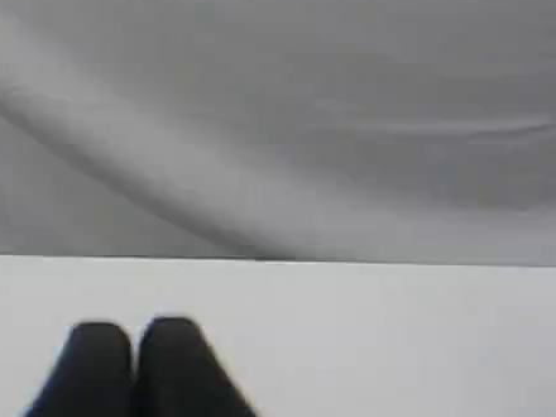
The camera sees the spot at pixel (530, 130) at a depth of 1.40 m.
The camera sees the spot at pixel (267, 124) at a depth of 1.30 m.
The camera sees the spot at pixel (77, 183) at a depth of 1.29 m.
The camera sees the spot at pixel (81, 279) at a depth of 0.70 m.
